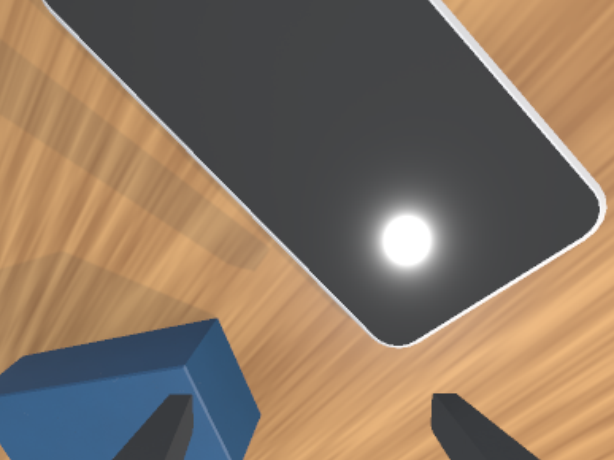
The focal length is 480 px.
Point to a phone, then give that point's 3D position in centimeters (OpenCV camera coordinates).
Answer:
(337, 116), at (0.8, -3.0, 13.0)

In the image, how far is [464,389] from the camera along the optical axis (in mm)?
163

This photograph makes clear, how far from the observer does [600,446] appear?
0.526 ft

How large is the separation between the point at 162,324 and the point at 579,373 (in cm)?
14.1

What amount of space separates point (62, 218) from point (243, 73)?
3.54 inches

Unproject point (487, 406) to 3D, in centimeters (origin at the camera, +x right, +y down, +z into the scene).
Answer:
(6.0, 5.9, 16.3)

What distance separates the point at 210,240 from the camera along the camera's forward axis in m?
0.161

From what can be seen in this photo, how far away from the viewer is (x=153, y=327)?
18.1cm

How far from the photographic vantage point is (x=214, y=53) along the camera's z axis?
5.12 inches

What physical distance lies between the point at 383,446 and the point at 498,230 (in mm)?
96

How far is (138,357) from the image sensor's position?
0.531ft

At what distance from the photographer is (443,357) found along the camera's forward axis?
0.160 m

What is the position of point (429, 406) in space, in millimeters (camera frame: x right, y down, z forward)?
(42, 62, 168)

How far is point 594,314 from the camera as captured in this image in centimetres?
14.5

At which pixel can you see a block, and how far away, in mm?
[113,395], 157 mm
